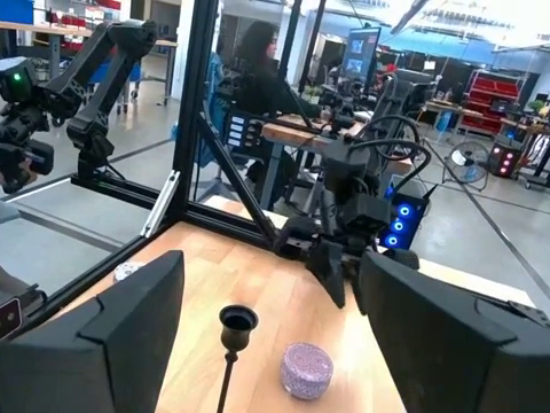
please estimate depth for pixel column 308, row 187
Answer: 3.27 m.
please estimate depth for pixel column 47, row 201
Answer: 2.33 m.
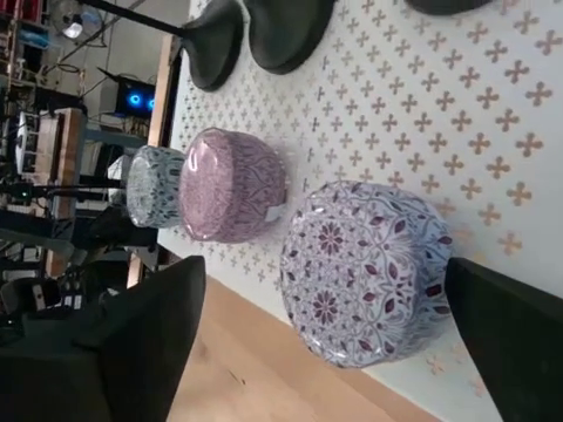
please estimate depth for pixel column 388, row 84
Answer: 0.16 m.
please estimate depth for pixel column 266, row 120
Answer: 0.23 m.
